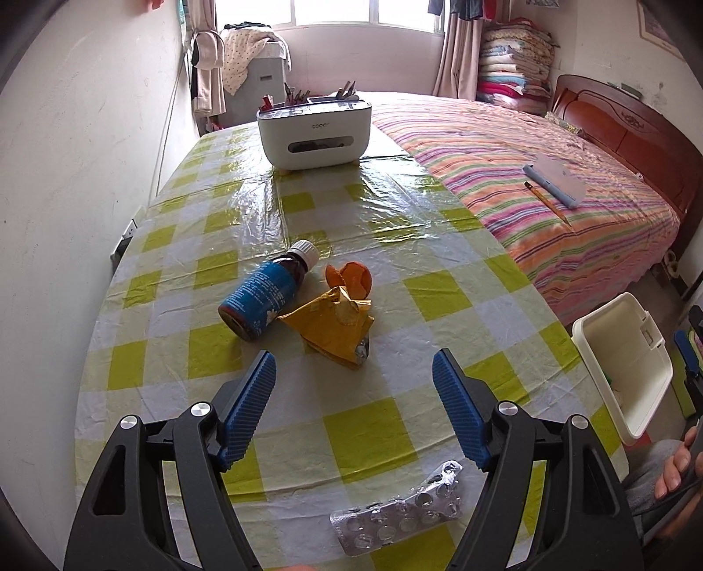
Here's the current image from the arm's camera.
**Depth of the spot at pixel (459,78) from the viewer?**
approx. 196.8 cm

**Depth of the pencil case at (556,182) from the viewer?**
approx. 43.5 cm

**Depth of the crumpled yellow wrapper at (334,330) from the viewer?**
approx. 21.1 cm

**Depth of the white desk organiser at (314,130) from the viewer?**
approx. 38.6 cm

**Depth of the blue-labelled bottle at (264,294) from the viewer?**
approx. 21.8 cm

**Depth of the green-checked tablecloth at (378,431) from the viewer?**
approx. 18.0 cm

